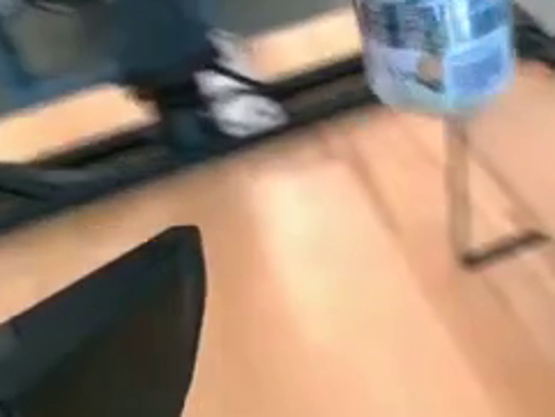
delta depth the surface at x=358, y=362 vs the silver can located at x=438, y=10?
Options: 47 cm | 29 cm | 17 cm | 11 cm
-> 29 cm
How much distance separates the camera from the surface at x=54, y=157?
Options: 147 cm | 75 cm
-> 75 cm
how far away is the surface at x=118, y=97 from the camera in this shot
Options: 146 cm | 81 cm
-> 81 cm
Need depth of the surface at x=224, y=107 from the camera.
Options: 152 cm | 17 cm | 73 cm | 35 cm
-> 73 cm
